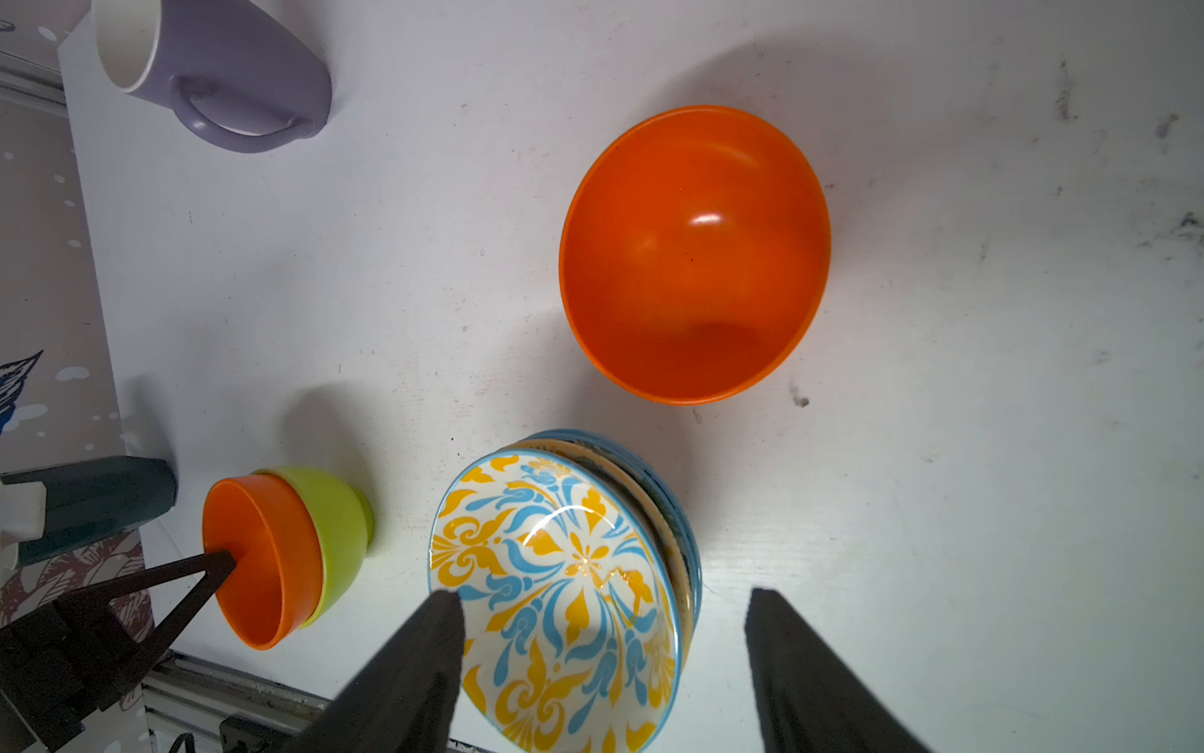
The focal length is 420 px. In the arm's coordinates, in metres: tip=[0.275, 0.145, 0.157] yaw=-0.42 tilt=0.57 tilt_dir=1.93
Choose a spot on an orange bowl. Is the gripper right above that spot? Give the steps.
Orange bowl: at (696, 241)
Going straight down, the gripper lands at: (716, 454)
Offset right in the picture ~ -0.012 m
Offset up in the picture ~ 0.104 m
Picture right, in the arm's axes = (cos(yaw), sin(yaw)) = (cos(-0.42), sin(-0.42)) = (0.913, -0.408)
Picture up, in the arm's axes = (-sin(yaw), cos(yaw)) = (0.408, 0.913)
Move = offset right * picture right + offset up * picture up = -0.012 * (0.913, -0.408) + 0.104 * (0.408, 0.913) = (0.031, 0.100) m
New position = tip + move = (0.275, 0.145) + (0.031, 0.100) = (0.306, 0.245) m
Length of the move = sqrt(0.031**2 + 0.100**2) = 0.105 m
Lined up (within 0.02 m)? 0.105 >= 0.02, so no
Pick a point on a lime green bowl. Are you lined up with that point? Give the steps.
Lime green bowl: at (336, 503)
Going straight down, the gripper lands at: (716, 454)
Offset right in the picture ~ -0.262 m
Offset up in the picture ~ -0.054 m
Picture right, in the arm's axes = (cos(yaw), sin(yaw)) = (cos(-0.42), sin(-0.42)) = (0.913, -0.408)
Picture up, in the arm's axes = (-sin(yaw), cos(yaw)) = (0.408, 0.913)
Move = offset right * picture right + offset up * picture up = -0.262 * (0.913, -0.408) + (-0.054) * (0.408, 0.913) = (-0.261, 0.058) m
New position = tip + move = (0.275, 0.145) + (-0.261, 0.058) = (0.014, 0.203) m
Length of the move = sqrt((-0.261)**2 + 0.058**2) = 0.267 m
Lined up (within 0.02 m)? 0.267 >= 0.02, so no
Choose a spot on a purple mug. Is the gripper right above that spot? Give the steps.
Purple mug: at (207, 58)
Going straight down, the gripper lands at: (716, 454)
Offset right in the picture ~ -0.288 m
Offset up in the picture ~ 0.211 m
Picture right, in the arm's axes = (cos(yaw), sin(yaw)) = (cos(-0.42), sin(-0.42)) = (0.913, -0.408)
Picture up, in the arm's axes = (-sin(yaw), cos(yaw)) = (0.408, 0.913)
Move = offset right * picture right + offset up * picture up = -0.288 * (0.913, -0.408) + 0.211 * (0.408, 0.913) = (-0.177, 0.310) m
New position = tip + move = (0.275, 0.145) + (-0.177, 0.310) = (0.098, 0.455) m
Length of the move = sqrt((-0.177)**2 + 0.310**2) = 0.357 m
Lined up (within 0.02 m)? 0.357 >= 0.02, so no
